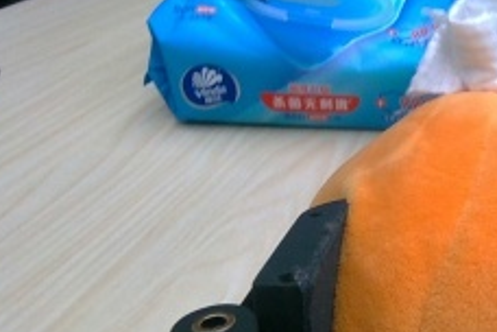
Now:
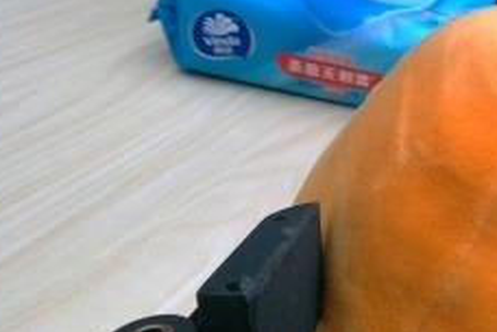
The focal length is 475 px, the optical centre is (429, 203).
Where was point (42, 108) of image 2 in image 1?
[66, 179]
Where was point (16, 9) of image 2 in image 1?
[30, 92]
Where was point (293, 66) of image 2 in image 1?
[277, 103]
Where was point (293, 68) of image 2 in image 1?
[277, 105]
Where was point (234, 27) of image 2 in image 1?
[218, 77]
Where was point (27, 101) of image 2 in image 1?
[53, 175]
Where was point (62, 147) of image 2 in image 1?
[88, 211]
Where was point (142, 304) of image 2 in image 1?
out of view
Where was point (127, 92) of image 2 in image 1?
[136, 151]
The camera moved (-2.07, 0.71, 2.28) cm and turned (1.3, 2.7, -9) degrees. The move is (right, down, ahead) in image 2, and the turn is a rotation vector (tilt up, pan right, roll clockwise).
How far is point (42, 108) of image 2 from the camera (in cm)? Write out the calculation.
In image 1: (66, 179)
Lens distortion: too large to triangulate
Estimated depth ≈ 23.9 cm
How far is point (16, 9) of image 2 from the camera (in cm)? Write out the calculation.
In image 1: (30, 92)
Lens distortion: too large to triangulate
Estimated depth ≈ 30.0 cm
